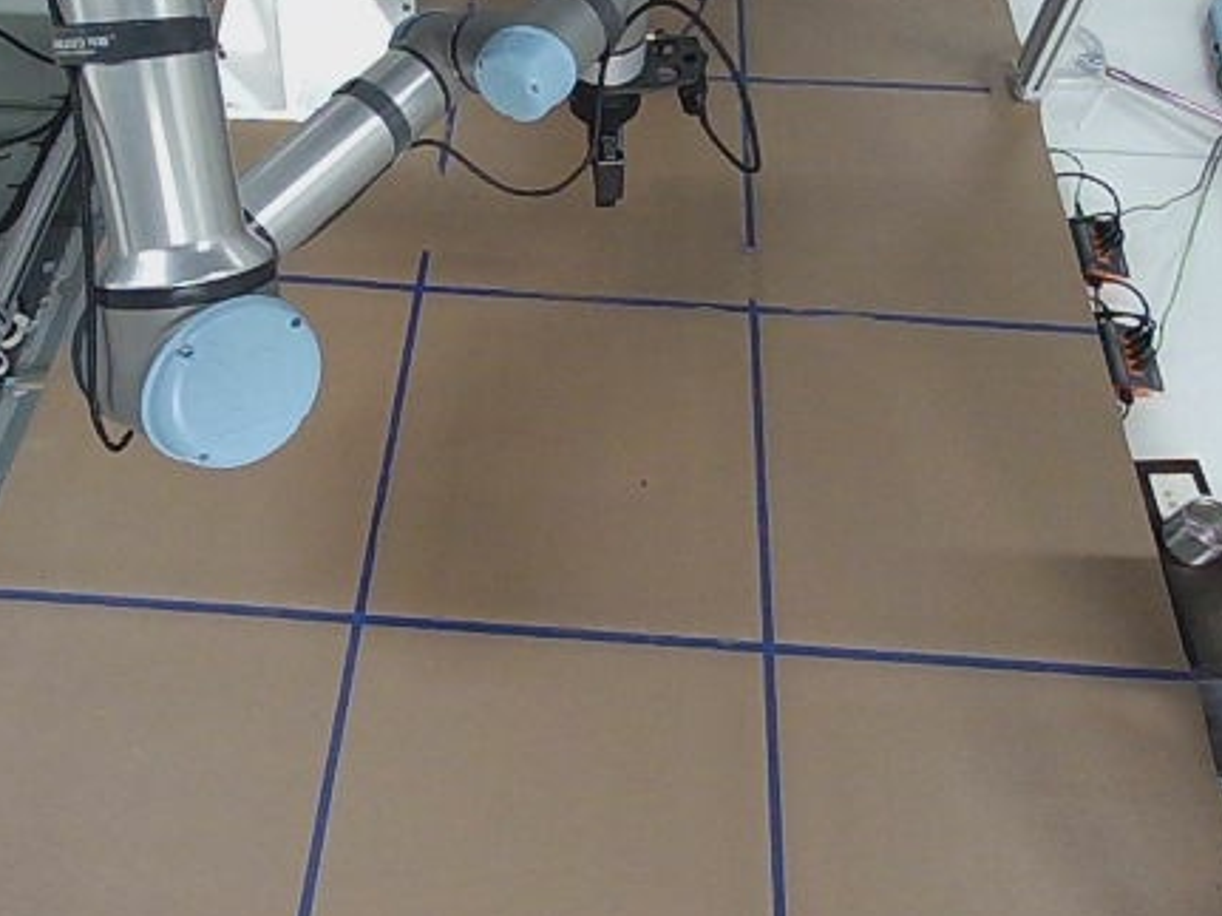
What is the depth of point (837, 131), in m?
1.406
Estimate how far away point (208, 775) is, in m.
0.940
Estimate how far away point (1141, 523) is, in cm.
108.4
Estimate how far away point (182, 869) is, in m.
0.898
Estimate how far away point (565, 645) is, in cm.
100.7
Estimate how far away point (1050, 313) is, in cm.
123.3
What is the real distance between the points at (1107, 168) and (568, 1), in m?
1.004
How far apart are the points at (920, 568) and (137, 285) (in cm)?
79.4
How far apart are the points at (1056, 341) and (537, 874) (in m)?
0.809
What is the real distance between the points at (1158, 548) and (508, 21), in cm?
84.1
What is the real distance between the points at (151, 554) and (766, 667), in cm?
62.1
